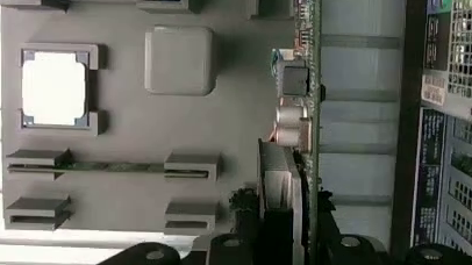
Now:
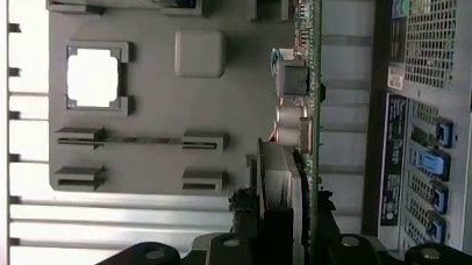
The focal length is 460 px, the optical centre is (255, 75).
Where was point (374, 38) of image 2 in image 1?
[405, 39]
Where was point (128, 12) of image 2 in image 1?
[99, 7]
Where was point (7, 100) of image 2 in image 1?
out of view
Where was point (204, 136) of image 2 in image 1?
[192, 162]
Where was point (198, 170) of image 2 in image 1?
[185, 202]
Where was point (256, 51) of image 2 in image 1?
[256, 54]
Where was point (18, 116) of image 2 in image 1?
out of view
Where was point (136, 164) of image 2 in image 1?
[110, 195]
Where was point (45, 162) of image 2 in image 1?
out of view
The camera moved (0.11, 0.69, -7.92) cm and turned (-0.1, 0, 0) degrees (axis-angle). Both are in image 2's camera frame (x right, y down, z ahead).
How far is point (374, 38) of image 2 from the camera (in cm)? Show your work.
In image 1: (405, 39)
Lens distortion: small
Without the rotation = (405, 39) rotated by (0.1, 0, 0) degrees = (405, 38)
Disparity in x = 405 - 374 = 31 px
Pixels from centre = 405 - 255 = 150 px
Depth = (focal length * move right - pixels from centre * move ahead) / disparity = (460 * 0.11 - 150 * (-7.92)) / 31 = (50.6 - (-1188)) / 31 = 1238.6 / 31 = 40.0 cm
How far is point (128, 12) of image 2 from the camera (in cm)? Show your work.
In image 1: (99, 7)
Lens distortion: small
Without the rotation = (99, 7) rotated by (0.1, 0, 0) degrees = (99, 6)
Disparity in x = 99 - 128 = -29 px
Pixels from centre = 99 - 255 = -156 px
Depth = (focal length * move right - pixels from centre * move ahead) / disparity = (460 * 0.11 - (-156) * (-7.92)) / (-29) = (50.6 - 1235.52) / (-29) = -1184.92 / (-29) = 40.9 cm
